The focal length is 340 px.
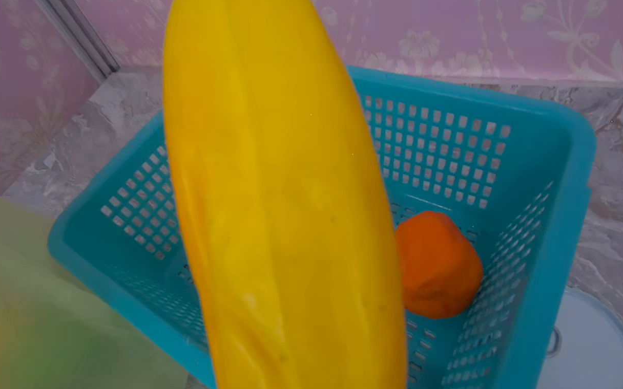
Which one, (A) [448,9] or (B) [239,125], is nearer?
(B) [239,125]

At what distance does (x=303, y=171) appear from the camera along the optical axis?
66mm

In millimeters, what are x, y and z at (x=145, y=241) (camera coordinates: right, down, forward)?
(-168, 46, 350)

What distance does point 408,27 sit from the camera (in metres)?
0.448

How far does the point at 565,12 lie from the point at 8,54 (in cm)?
78.1

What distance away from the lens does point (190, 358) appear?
194 millimetres

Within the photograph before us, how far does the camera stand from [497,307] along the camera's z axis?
0.207 meters

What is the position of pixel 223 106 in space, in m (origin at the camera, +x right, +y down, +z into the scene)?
(-0.017, -0.016, 0.070)

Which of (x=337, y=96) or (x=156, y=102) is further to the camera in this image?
(x=156, y=102)

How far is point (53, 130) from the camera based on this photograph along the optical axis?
65.3cm

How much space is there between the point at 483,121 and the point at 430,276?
0.123 meters

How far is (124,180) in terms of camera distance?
32.8 cm

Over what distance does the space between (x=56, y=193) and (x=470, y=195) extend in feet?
1.779

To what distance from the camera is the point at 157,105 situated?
0.573m

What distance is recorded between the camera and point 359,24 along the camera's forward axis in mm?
470

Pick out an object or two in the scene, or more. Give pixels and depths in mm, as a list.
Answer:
- small round can [583, 363]: 188 mm

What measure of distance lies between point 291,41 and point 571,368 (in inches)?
8.93

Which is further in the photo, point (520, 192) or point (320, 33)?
point (520, 192)
